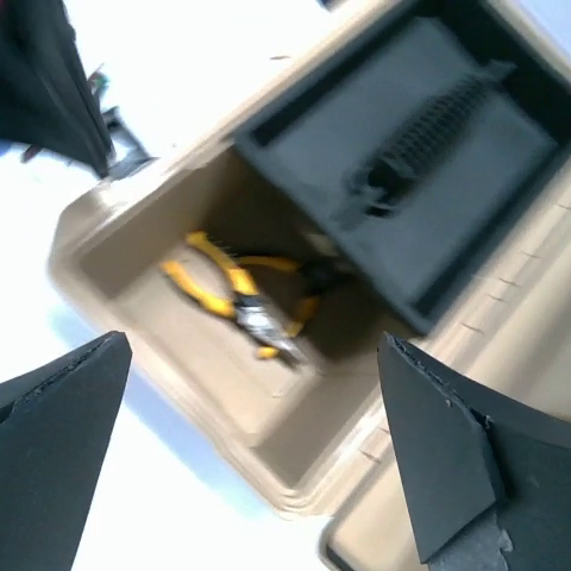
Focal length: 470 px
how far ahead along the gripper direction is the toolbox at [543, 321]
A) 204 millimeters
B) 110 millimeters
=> B
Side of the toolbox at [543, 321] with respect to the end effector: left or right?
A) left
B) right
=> B
